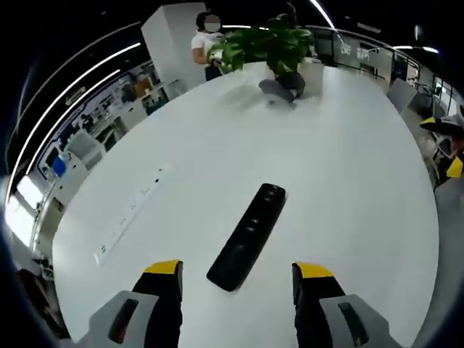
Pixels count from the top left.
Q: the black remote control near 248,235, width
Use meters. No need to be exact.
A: Something like 0.04 meters.
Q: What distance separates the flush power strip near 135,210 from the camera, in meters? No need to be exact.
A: Close to 0.26 meters.
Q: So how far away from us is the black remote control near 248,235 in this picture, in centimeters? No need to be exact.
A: The depth is 18 centimeters.
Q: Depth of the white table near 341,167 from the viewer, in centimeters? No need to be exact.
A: The depth is 23 centimeters.
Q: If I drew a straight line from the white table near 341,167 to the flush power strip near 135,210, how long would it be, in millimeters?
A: The distance is about 407 millimeters.
